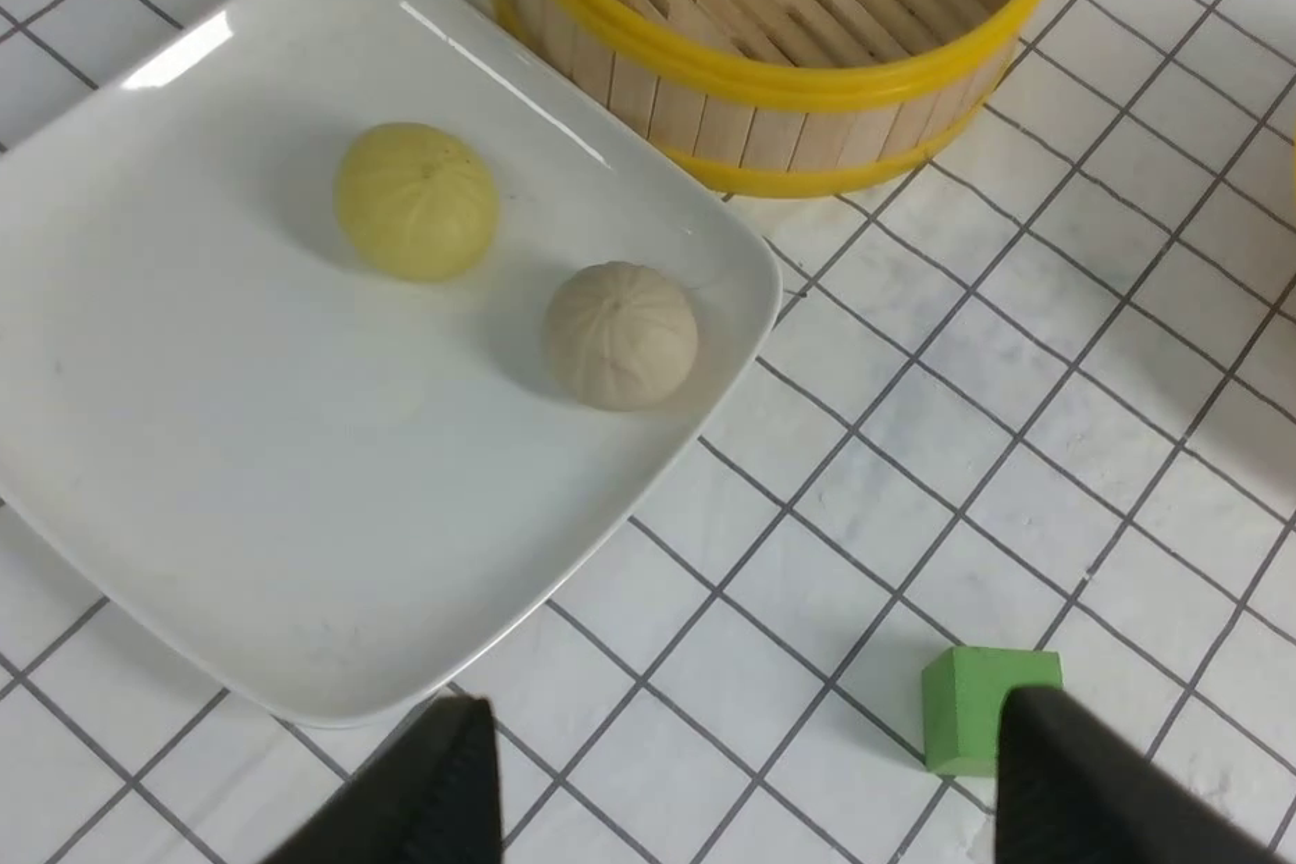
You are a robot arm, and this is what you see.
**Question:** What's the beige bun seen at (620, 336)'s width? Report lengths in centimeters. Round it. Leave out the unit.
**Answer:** 5

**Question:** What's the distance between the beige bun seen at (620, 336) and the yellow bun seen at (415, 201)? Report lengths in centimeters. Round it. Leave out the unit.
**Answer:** 8

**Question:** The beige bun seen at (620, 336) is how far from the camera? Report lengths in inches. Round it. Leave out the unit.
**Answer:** 16

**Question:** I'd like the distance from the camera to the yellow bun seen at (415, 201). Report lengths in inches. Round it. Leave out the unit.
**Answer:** 16

